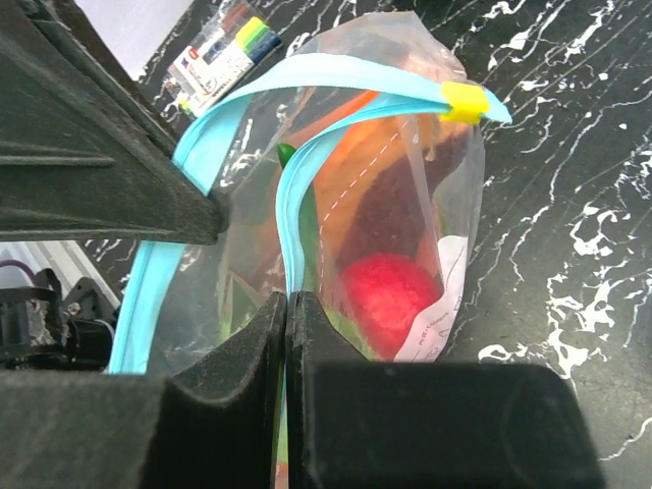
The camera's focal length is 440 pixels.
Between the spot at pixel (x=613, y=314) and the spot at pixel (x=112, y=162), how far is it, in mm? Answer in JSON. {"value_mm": 341}
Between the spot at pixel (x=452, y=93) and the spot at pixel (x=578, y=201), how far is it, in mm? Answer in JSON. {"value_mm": 273}
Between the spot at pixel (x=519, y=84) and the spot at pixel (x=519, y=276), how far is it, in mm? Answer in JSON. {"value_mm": 174}
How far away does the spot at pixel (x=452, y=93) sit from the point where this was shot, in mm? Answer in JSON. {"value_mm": 130}
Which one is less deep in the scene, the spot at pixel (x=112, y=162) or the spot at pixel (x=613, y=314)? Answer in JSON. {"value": "spot at pixel (x=112, y=162)"}
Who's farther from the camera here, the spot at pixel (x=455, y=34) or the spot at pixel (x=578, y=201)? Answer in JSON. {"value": "spot at pixel (x=455, y=34)"}
